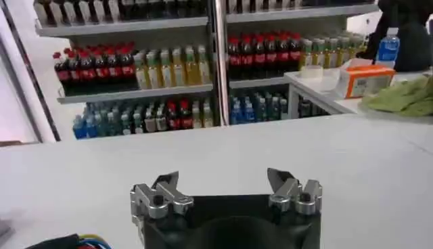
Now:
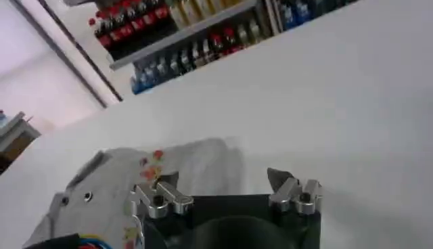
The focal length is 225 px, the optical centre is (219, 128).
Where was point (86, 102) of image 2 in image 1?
[17, 124]
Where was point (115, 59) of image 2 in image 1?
[67, 95]
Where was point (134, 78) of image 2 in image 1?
[80, 116]
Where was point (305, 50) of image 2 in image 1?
[217, 148]
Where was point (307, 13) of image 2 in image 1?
[251, 110]
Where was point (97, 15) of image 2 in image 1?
[65, 52]
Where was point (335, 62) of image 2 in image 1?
[231, 166]
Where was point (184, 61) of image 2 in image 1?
[136, 116]
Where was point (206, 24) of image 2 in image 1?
[165, 91]
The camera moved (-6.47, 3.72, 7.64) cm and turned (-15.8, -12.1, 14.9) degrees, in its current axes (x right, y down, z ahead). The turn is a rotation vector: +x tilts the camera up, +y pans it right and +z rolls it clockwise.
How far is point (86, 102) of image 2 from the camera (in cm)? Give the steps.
In image 1: (17, 124)
Lens distortion: small
With the camera's turn undone = (17, 124) rotated by (15.8, 12.1, -14.9) degrees = (85, 106)
Shift in y = 106 − 102 = 4 px, too small to triangulate
Depth by eye ≈ 216.6 cm
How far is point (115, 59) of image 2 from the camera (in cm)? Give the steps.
In image 1: (67, 95)
Lens distortion: small
With the camera's turn undone = (67, 95) rotated by (15.8, 12.1, -14.9) degrees = (111, 69)
Shift in y = 69 − 59 = 10 px
Pixels from centre = 69 − 128 = -59 px
Depth = (focal length × move down − pixels from centre × move ahead) / shift = (225 × 3.72 − (-59) × 7.64) / 10 = (837 − (-450.76)) / 10 = 1287.76 / 10 = 128.8 cm
